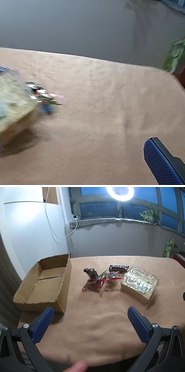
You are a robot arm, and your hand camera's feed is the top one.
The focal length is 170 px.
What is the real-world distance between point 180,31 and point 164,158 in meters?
1.006

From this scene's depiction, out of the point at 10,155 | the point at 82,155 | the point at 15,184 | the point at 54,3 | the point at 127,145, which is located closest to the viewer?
the point at 15,184

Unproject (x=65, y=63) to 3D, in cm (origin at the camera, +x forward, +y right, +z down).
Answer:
(42.7, -6.7, -7.2)

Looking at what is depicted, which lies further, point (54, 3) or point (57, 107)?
point (54, 3)

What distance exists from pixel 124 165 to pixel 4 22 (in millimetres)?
844

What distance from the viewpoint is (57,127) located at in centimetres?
26.8

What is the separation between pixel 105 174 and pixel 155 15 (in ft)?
2.786

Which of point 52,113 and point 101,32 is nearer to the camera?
point 52,113

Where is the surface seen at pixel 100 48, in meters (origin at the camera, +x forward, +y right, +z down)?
(0.901, 0.047, -0.231)

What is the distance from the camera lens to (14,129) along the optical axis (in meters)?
0.197

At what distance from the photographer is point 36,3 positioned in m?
0.716

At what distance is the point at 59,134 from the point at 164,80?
1.151 feet

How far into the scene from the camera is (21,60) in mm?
399

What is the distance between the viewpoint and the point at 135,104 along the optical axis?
0.360m

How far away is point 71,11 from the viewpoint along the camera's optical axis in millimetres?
765

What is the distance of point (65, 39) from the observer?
84.9cm

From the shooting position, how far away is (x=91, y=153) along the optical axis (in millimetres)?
244

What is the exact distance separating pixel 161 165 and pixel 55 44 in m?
0.855

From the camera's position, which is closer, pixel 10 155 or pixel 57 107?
pixel 10 155

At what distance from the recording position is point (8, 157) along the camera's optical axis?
202 mm

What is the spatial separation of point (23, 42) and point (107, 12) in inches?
17.93

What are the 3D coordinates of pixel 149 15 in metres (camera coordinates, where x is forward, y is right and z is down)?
(0.812, 0.308, -0.397)

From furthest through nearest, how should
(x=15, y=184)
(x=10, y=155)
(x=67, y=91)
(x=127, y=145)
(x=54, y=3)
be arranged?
(x=54, y=3)
(x=67, y=91)
(x=127, y=145)
(x=10, y=155)
(x=15, y=184)
